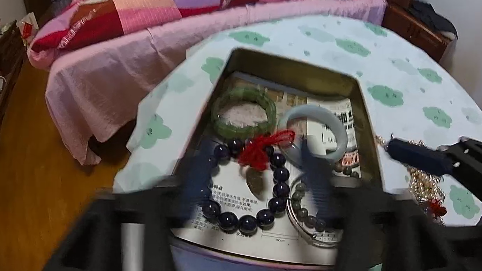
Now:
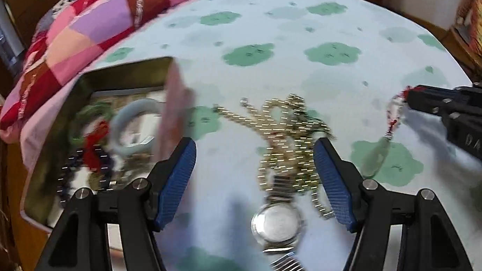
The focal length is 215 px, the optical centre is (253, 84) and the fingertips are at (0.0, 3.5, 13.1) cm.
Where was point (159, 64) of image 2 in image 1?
[331, 76]
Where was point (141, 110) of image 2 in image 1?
[305, 115]
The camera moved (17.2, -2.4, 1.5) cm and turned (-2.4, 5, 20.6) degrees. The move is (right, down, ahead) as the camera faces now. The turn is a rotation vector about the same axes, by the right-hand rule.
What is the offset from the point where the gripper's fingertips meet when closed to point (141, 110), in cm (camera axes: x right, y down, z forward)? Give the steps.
In image 1: (305, 115)
Lens distortion: too large to triangulate
Depth: about 21.8 cm
Right of the camera: about -12.7 cm
Down from the camera: about 2.8 cm
Offset = (right, down, depth) - fingertips = (-12.7, 2.8, 21.8) - (0.0, 3.5, 13.1) = (-12.7, -0.7, 8.7) cm
Between the fingers? no
